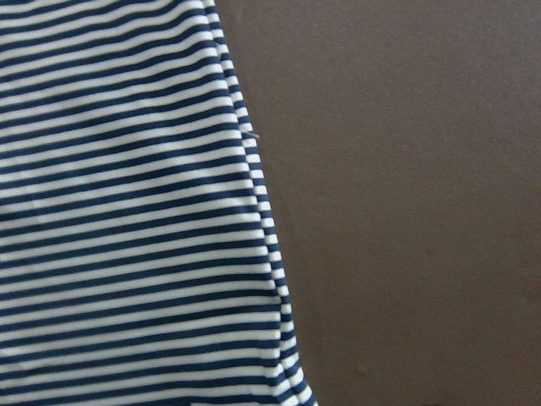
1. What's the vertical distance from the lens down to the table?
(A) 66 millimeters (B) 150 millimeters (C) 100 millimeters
B
